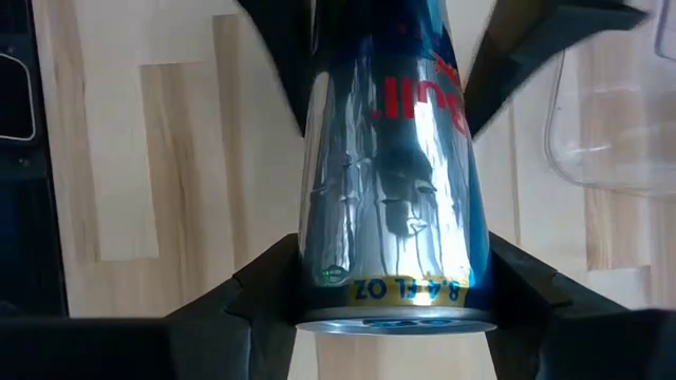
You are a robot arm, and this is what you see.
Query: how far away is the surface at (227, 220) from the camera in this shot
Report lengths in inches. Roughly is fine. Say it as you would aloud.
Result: Eight inches
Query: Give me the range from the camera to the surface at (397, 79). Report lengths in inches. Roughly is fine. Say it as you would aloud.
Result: Three inches
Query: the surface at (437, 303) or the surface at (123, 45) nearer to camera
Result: The surface at (437, 303)
